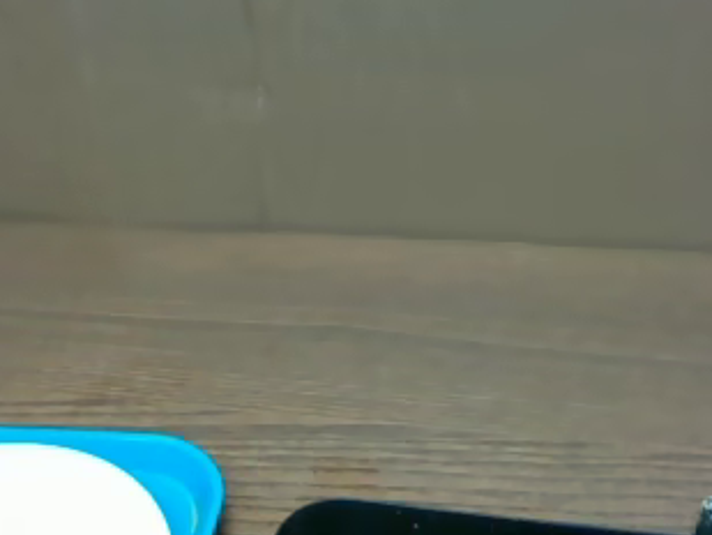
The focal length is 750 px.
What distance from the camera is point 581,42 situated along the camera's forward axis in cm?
54.6

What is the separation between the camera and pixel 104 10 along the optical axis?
1.910 feet

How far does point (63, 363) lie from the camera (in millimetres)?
470

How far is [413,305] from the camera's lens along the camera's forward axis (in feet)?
1.749

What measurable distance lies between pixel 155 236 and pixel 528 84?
1.101ft

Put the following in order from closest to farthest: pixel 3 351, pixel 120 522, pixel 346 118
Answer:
pixel 120 522 → pixel 3 351 → pixel 346 118

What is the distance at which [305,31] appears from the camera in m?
0.569

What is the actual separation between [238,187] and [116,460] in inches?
12.31

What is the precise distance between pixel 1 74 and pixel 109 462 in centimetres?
40.0

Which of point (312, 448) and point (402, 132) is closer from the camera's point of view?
point (312, 448)

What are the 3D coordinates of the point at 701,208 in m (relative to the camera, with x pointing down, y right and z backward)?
(-0.046, 0.268, -0.591)

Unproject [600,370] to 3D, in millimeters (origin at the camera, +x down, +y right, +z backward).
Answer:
(62, 148, -460)

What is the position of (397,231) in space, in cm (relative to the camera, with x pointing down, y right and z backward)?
(-3.0, 3.4, -63.6)

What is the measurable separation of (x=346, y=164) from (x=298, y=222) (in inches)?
2.73

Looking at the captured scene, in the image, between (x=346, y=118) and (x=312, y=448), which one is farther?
(x=346, y=118)

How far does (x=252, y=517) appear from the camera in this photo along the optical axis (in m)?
0.351

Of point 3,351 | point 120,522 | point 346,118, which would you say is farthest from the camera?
point 346,118

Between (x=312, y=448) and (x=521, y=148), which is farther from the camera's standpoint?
(x=521, y=148)

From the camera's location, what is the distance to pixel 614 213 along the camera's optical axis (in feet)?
1.976

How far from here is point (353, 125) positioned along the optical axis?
0.599 m

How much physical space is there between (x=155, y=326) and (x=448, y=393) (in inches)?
8.10

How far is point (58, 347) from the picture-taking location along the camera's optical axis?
0.488 metres

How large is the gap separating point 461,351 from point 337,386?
8.7 centimetres
